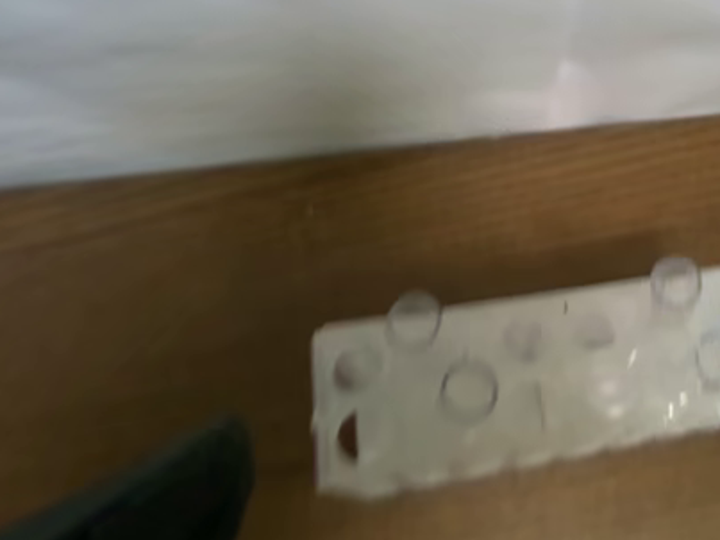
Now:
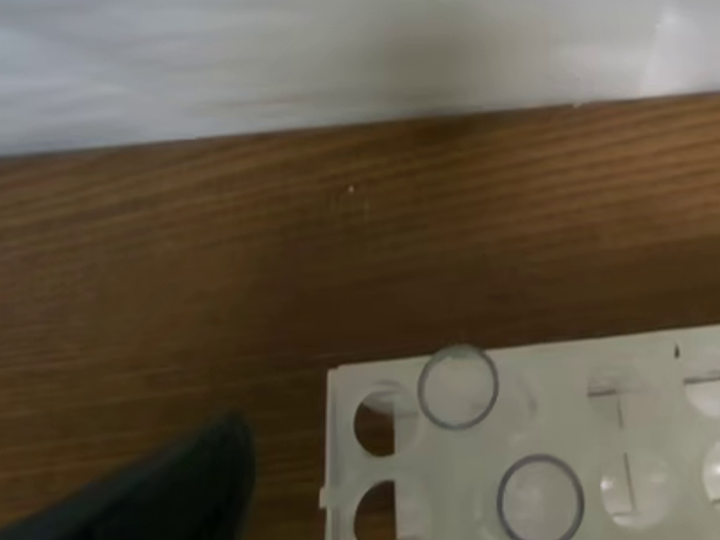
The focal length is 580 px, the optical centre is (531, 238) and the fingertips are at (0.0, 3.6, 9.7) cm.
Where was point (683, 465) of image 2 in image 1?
[571, 384]
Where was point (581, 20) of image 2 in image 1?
[492, 70]
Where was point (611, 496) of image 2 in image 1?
[526, 416]
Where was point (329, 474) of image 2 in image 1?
[318, 407]
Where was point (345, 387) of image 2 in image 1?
[326, 344]
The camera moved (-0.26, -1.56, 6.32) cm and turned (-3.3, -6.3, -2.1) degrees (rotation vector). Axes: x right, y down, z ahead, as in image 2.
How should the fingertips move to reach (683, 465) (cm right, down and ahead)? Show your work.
Same point in image 1: (571, 384)
Lens distortion: small
Corrected for the turn = (571, 384) rotated by (3.3, 6.3, 2.1) degrees = (630, 353)
Parallax in y = 353 - 465 = -112 px
Pixels from centre = 353 - 238 = 115 px
Depth = (focal length * move down - pixels from centre * move ahead) / parallax = (580 * (-1.56) - 115 * 6.32) / (-112) = (-904.8 - 726.8) / (-112) = -1631.6 / (-112) = 14.6 cm
Right of the camera = (x - centre x) * depth / focal length = (683 - 531) * 14.6 / 580 = 3.8 cm
Down from the camera = (y - centre y) * depth / focal length = (465 - 238) * 14.6 / 580 = 5.7 cm
From the fingertips = (right, down, depth) - fingertips = (3.8, 5.7, 14.6) - (0.0, 3.6, 9.7) = (3.8, 2.1, 4.9) cm
Between the fingers? no
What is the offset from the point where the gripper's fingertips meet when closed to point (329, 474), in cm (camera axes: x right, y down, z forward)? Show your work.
Same point in image 1: (318, 407)
Lens distortion: small
Corrected for the turn = (318, 407) rotated by (3.3, 6.3, 2.1) degrees = (385, 360)
Parallax in y = 360 - 474 = -114 px
Pixels from centre = 360 - 238 = 122 px
Depth = (focal length * move down - pixels from centre * move ahead) / parallax = (580 * (-1.56) - 122 * 6.32) / (-114) = (-904.8 - 771.04) / (-114) = -1675.84 / (-114) = 14.7 cm
Right of the camera = (x - centre x) * depth / focal length = (329 - 531) * 14.7 / 580 = -5.1 cm
Down from the camera = (y - centre y) * depth / focal length = (474 - 238) * 14.7 / 580 = 6.0 cm
From the fingertips = (right, down, depth) - fingertips = (-5.1, 6.0, 14.7) - (0.0, 3.6, 9.7) = (-5.1, 2.4, 5.0) cm
Between the fingers? no
